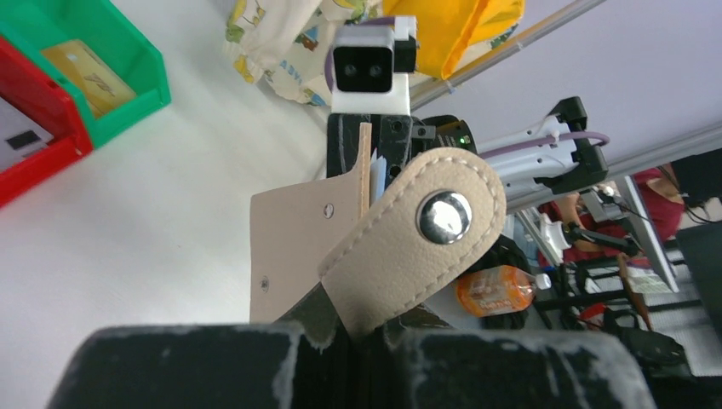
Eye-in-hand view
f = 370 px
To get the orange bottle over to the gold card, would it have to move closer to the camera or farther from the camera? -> closer
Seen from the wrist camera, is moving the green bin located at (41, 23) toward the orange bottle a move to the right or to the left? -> right
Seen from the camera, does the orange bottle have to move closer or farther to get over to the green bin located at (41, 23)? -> closer
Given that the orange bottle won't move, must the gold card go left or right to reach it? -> right
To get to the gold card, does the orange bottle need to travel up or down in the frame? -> up
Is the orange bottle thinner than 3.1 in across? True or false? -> False
